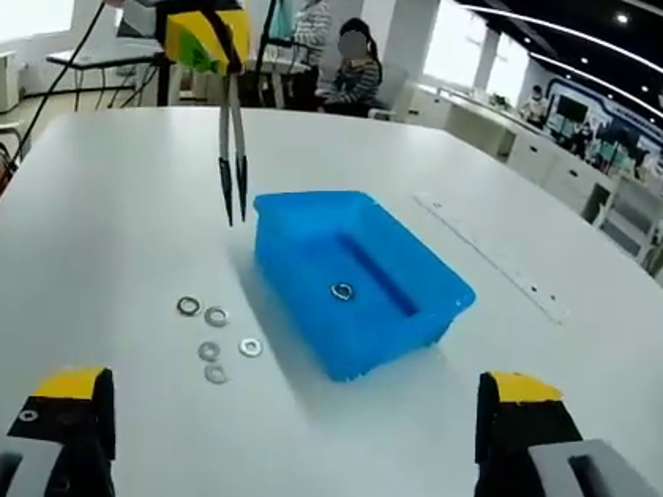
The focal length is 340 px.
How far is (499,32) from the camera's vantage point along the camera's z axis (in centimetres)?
450.5

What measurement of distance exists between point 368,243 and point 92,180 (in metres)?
0.335

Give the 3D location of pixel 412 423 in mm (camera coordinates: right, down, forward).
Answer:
(55, 115, 193)

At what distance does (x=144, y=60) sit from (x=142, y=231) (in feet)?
1.834

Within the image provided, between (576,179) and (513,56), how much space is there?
458.2 cm

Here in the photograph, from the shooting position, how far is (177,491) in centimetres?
12.2

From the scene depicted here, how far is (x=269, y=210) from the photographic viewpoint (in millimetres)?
257

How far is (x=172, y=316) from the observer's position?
21.5cm

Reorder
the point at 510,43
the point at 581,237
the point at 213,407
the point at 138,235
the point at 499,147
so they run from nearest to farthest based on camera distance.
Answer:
1. the point at 213,407
2. the point at 138,235
3. the point at 581,237
4. the point at 499,147
5. the point at 510,43

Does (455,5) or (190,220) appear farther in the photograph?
(455,5)

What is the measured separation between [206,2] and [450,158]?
735 millimetres

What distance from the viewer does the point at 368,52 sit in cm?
198.8

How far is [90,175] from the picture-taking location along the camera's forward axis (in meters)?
0.330

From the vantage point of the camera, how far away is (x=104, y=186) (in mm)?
320

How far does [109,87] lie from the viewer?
2815mm

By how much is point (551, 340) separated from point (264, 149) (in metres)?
0.494

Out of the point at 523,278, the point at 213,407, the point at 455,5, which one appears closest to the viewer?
the point at 213,407

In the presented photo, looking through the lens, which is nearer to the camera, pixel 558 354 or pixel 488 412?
pixel 488 412

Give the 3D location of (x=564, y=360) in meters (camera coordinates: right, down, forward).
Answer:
(0.243, 0.119, 0.270)

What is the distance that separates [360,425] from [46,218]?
1.117ft

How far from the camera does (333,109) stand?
2104 millimetres

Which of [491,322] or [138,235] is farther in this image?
[491,322]

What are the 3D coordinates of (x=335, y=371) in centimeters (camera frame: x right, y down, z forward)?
(0.4, 8.0, 20.6)
